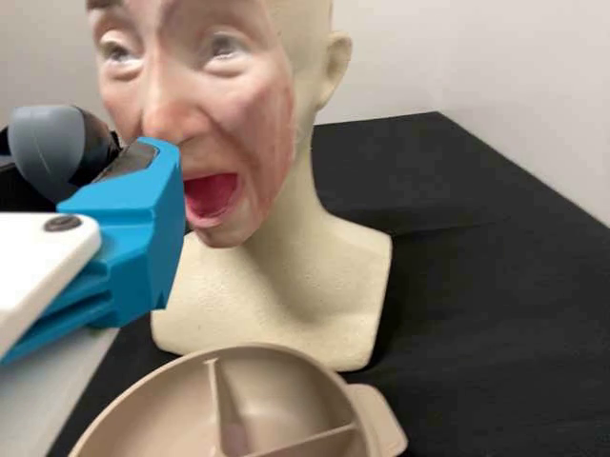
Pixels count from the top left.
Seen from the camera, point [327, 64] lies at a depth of twenty-nine centimetres.
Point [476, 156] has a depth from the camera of seventy centimetres.
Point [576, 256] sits forty-four centimetres from the camera.
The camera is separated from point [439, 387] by thirty-two centimetres.
